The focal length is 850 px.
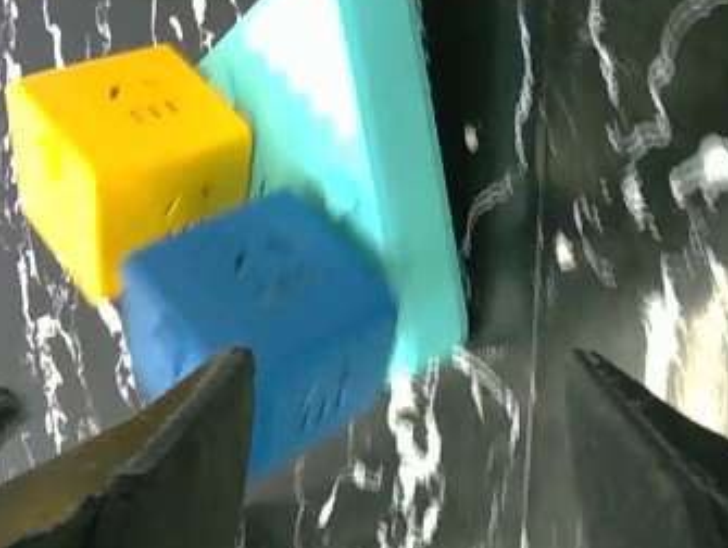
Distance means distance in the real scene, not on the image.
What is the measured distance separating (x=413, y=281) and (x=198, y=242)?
6.6 cm

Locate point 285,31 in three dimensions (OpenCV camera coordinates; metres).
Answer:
(-0.023, -0.073, 0.256)

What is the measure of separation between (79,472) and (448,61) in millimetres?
211

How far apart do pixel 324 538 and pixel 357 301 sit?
0.555 feet

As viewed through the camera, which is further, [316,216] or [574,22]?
[316,216]

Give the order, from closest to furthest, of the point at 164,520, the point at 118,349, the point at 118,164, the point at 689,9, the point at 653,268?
1. the point at 164,520
2. the point at 689,9
3. the point at 653,268
4. the point at 118,164
5. the point at 118,349

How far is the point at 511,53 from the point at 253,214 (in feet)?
0.30

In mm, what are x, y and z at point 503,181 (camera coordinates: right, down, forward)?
(45, -30, 270)

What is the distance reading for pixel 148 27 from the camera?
39.0cm

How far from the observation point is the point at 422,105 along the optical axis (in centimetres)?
25.7

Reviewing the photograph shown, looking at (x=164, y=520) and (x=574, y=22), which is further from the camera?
(x=574, y=22)

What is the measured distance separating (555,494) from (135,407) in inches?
10.44

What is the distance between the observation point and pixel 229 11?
349 millimetres

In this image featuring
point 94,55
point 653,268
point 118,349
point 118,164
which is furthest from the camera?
point 118,349

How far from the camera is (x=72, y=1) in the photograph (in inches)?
17.01

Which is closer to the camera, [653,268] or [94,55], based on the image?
[653,268]

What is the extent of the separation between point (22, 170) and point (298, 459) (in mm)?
165

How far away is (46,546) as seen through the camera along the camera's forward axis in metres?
0.07

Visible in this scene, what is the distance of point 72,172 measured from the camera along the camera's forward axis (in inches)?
10.39

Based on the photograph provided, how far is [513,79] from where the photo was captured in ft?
0.85

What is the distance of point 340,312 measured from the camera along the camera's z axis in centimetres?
24.1

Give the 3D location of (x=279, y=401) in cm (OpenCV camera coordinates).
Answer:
(-2.3, 3.5, 23.5)

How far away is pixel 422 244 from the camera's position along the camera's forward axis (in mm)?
266
